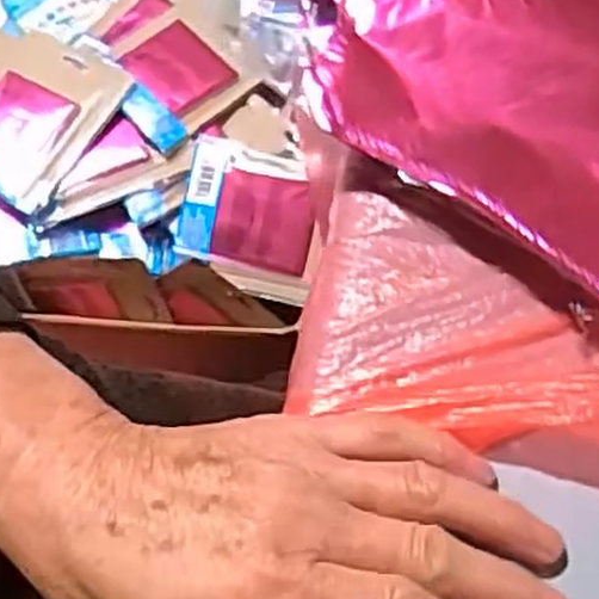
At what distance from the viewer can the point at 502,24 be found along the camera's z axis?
0.348 m

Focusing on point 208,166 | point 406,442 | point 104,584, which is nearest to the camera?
point 104,584

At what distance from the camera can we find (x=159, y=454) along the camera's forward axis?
0.929 feet

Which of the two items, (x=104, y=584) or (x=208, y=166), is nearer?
(x=104, y=584)

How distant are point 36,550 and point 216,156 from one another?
525mm

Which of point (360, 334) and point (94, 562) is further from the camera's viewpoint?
point (360, 334)

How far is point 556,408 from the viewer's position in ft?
0.949

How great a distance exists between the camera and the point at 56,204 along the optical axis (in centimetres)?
75.0

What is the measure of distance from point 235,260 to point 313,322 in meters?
0.423

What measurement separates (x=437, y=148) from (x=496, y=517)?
0.135 meters

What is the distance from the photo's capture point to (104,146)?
2.650 feet

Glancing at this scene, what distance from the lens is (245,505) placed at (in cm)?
26.5

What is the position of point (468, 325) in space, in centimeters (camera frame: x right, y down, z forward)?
(6.2, 0.9, 32.0)

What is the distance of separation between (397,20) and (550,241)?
0.109 m

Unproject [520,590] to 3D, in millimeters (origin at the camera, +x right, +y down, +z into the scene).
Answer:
(69, 90, 273)

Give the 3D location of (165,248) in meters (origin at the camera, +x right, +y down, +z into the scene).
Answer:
(-0.114, -0.044, 0.766)

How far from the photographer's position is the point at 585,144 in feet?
1.076

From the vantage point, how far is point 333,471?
28.1 centimetres

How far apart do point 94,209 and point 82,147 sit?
53mm

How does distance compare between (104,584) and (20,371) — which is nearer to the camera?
(104,584)

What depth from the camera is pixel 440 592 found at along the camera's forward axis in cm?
26.3

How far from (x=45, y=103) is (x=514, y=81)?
1.762 feet

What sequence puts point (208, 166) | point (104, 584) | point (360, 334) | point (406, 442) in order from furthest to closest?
point (208, 166) → point (360, 334) → point (406, 442) → point (104, 584)
